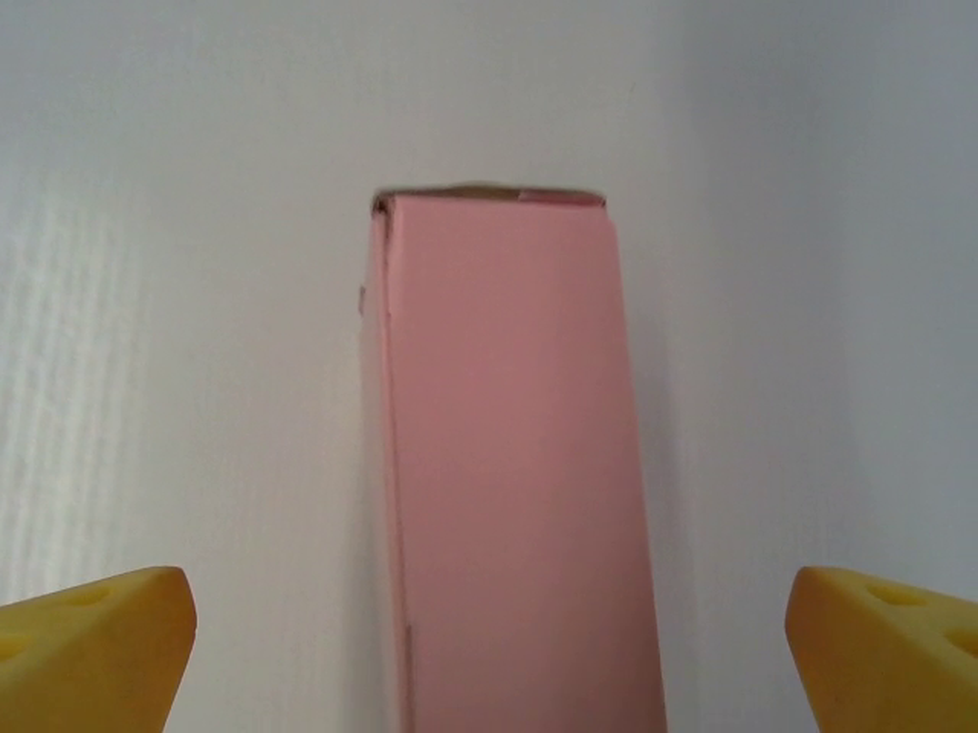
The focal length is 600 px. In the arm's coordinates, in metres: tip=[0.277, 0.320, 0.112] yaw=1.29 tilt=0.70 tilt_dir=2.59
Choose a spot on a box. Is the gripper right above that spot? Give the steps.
Box: at (505, 466)
Going straight down, the gripper lands at: (498, 592)
Error right in the image: about 0.000 m
Error up in the image: about 0.020 m
Image right, in the arm's axes = (cos(yaw), sin(yaw)) = (cos(1.29), sin(1.29)) = (0.277, 0.961)
Image up, in the arm's axes = (-sin(yaw), cos(yaw)) = (-0.961, 0.277)
Move = error right * image right + error up * image up = 0.000 * (0.277, 0.961) + 0.020 * (-0.961, 0.277) = (-0.019, 0.006) m
New position = tip + move = (0.277, 0.320) + (-0.019, 0.006) = (0.258, 0.326) m
Length of the move = sqrt((-0.019)^2 + 0.006^2) = 0.01992 m
Lined up (within 0.02 m)? 0.01992 < 0.02, so yes
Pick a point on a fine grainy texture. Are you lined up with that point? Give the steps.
Fine grainy texture: at (780, 151)
Going straight down, the gripper lands at: (498, 592)
Error right in the image: about 0.139 m
Error up in the image: about 0.150 m
Image right, in the arm's axes = (cos(yaw), sin(yaw)) = (cos(1.29), sin(1.29)) = (0.277, 0.961)
Image up, in the arm's axes = (-sin(yaw), cos(yaw)) = (-0.961, 0.277)
Move = error right * image right + error up * image up = 0.139 * (0.277, 0.961) + 0.150 * (-0.961, 0.277) = (-0.106, 0.175) m
New position = tip + move = (0.277, 0.320) + (-0.106, 0.175) = (0.171, 0.495) m
Length of the move = sqrt((-0.106)^2 + 0.175^2) = 0.205 m
Lined up (within 0.02 m)? 0.205 >= 0.02, so no
